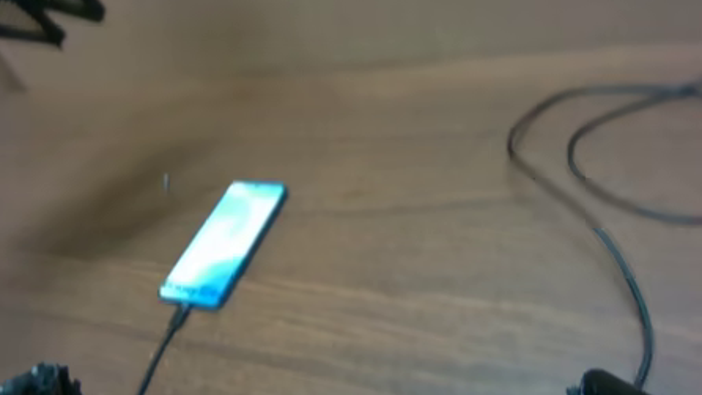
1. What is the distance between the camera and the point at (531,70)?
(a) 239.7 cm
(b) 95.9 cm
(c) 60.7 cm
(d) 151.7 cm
c
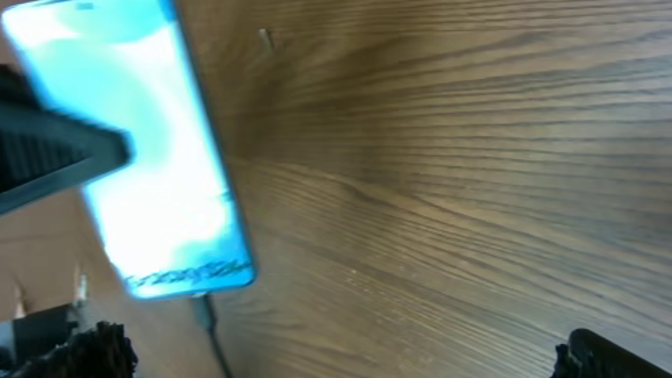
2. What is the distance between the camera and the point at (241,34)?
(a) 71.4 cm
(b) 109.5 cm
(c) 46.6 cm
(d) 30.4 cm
c
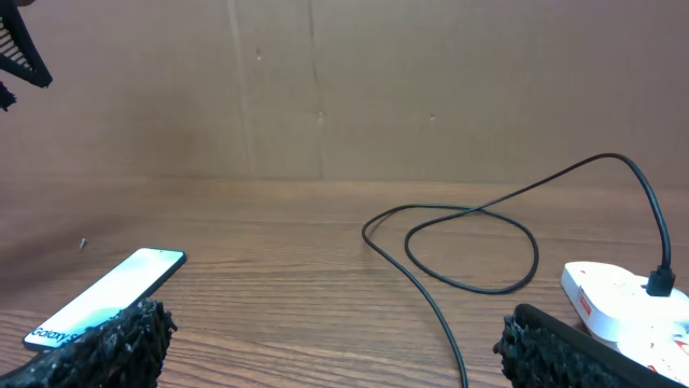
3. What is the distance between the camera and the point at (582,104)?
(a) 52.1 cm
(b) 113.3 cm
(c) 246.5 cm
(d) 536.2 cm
a
